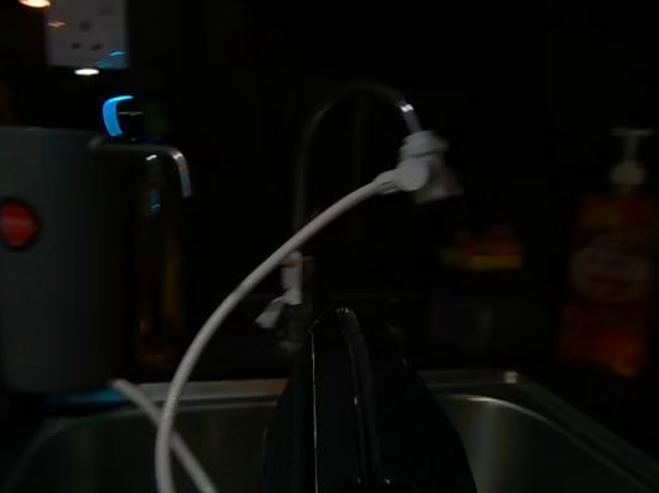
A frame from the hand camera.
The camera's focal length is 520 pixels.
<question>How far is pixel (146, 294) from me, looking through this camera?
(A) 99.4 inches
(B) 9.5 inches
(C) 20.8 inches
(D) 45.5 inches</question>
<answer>C</answer>
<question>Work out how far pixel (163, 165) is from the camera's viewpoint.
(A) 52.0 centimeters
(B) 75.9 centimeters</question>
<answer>A</answer>
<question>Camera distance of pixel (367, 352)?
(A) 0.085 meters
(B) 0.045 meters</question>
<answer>A</answer>
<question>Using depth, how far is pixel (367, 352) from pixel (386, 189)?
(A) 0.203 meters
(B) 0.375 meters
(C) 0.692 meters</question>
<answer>B</answer>
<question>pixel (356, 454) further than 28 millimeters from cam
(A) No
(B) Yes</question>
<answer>B</answer>
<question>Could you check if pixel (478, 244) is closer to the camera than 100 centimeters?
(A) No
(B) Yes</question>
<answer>B</answer>
